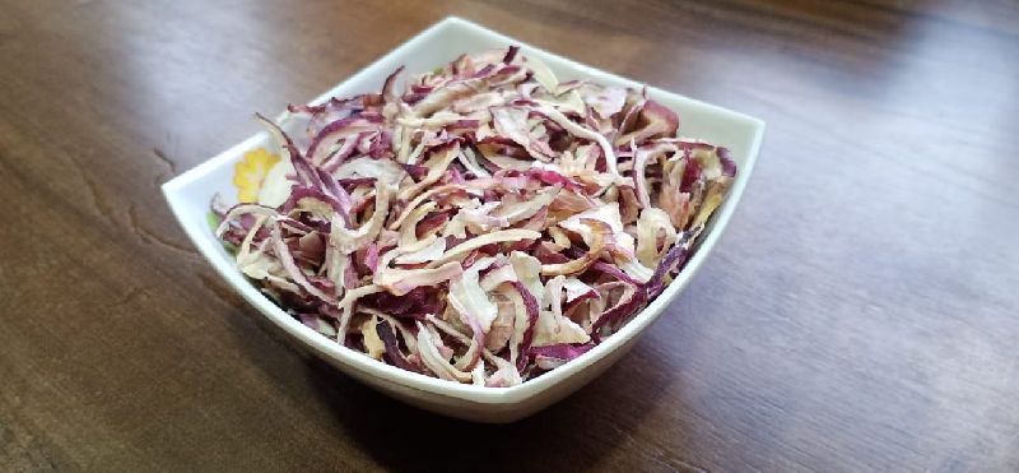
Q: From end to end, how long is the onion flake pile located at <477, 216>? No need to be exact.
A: 13 centimeters
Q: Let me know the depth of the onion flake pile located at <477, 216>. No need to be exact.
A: 33 centimeters
